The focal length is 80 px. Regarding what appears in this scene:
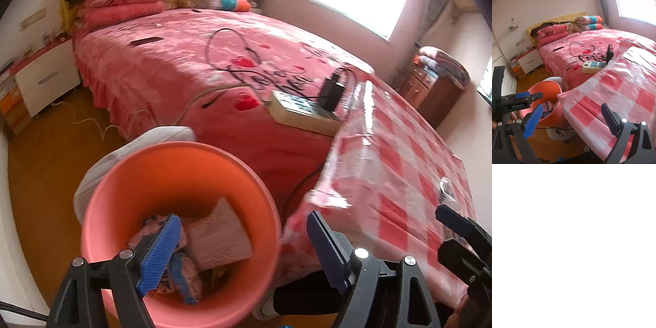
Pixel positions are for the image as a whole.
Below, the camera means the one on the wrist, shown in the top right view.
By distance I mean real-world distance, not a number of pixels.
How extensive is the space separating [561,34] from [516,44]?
1152 mm

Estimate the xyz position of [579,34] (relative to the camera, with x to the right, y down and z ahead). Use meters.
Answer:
(0.109, -0.926, 1.304)

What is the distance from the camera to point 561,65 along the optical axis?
0.580 metres

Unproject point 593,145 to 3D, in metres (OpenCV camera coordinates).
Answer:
(0.036, 0.113, 0.102)

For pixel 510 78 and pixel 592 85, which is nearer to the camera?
pixel 592 85

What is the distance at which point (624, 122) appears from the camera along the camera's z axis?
6.0 cm

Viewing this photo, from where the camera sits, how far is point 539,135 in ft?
2.070

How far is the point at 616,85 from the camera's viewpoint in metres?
0.183

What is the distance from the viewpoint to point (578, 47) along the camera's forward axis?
73.8 centimetres

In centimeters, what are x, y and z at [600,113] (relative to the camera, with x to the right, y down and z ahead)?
(5.6, 6.5, 14.6)

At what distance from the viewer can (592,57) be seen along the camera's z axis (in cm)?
51.2

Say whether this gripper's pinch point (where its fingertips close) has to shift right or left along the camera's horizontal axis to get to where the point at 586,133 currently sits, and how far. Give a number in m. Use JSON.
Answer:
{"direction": "right", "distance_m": 0.025}

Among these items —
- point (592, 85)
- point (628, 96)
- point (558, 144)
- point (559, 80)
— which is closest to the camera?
point (628, 96)

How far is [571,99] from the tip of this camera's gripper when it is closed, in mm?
59

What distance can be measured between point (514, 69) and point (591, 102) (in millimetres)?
1868

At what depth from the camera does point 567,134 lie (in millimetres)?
383

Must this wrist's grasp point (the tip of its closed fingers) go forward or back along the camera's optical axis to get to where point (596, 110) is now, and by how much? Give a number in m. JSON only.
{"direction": "forward", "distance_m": 0.024}

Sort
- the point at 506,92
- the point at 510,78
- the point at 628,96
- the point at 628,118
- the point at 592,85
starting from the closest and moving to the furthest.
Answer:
the point at 628,118 < the point at 628,96 < the point at 592,85 < the point at 506,92 < the point at 510,78

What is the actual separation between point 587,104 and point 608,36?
108.3 cm

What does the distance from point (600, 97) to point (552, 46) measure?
1.104 m

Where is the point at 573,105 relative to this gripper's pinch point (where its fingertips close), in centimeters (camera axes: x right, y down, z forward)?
(0.0, 1.6, 4.6)

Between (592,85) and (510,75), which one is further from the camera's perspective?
(510,75)

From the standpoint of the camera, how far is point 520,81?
149.7 cm

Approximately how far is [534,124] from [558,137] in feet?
1.335

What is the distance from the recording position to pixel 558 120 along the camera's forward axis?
0.979ft

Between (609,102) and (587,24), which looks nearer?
(609,102)

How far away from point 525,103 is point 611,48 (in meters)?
0.697
